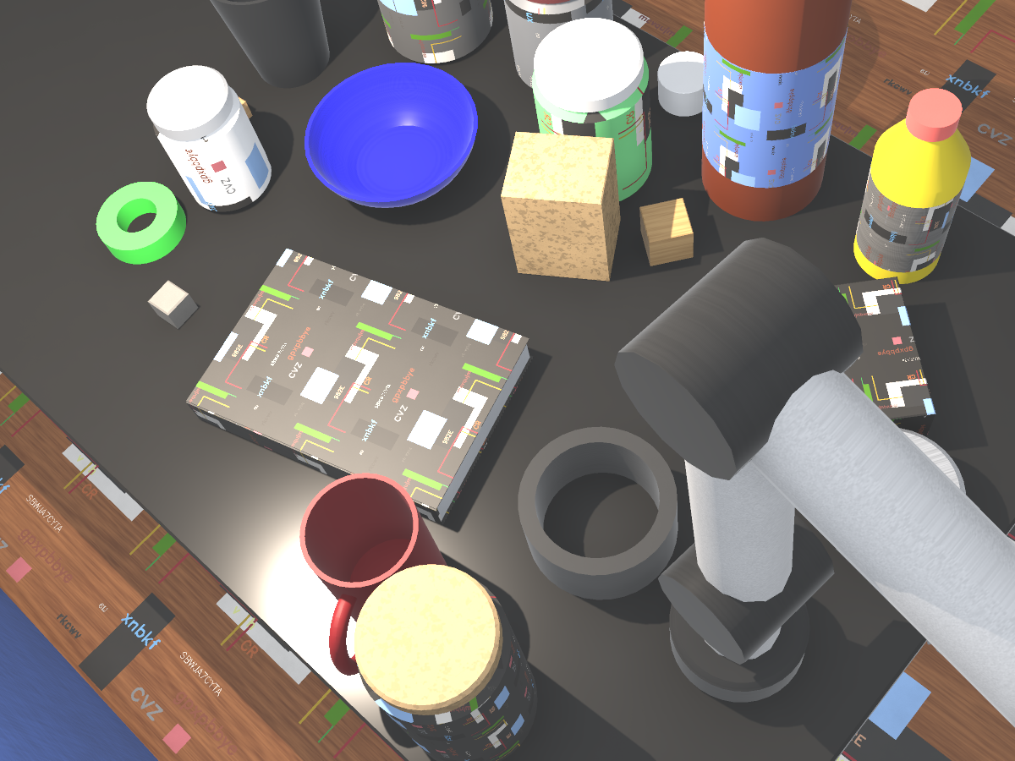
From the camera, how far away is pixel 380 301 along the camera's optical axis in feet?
2.768

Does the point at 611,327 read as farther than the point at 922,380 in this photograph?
Yes

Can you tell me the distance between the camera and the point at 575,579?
2.370 feet

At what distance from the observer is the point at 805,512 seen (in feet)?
1.439

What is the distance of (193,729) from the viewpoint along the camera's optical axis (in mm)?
1485

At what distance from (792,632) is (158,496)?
0.431 m

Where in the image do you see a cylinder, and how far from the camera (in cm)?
(682,84), 89.8 cm

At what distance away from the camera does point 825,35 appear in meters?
0.710

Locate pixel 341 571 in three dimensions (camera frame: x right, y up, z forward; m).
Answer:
(-0.105, -0.120, 0.754)

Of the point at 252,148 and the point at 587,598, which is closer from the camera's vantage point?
the point at 587,598

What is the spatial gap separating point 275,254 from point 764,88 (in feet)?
1.259

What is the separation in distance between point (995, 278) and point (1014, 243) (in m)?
0.033

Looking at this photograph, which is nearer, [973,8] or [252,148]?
[252,148]

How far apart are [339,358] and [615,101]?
255mm

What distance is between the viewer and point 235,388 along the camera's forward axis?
32.51 inches

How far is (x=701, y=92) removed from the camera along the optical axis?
898 mm

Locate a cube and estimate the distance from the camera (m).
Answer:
[666,232], 0.833 m

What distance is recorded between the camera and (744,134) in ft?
2.577

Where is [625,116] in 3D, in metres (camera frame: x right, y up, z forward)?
(0.079, 0.178, 0.804)
